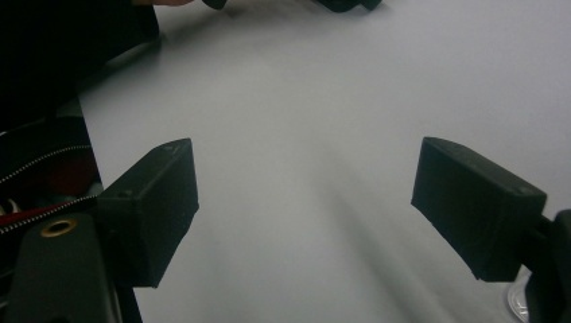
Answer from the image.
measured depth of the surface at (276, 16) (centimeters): 26.6
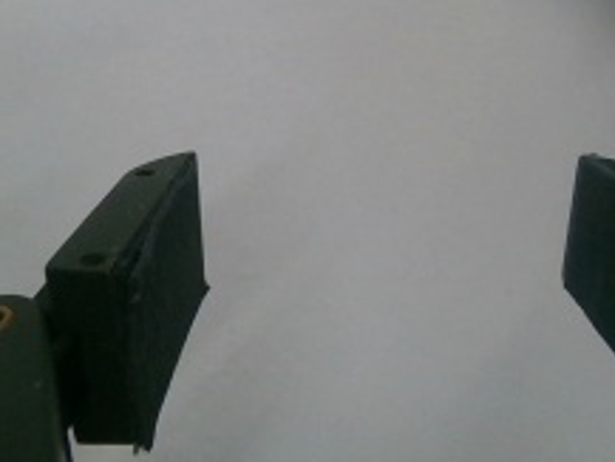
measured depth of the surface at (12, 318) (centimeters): 7.3
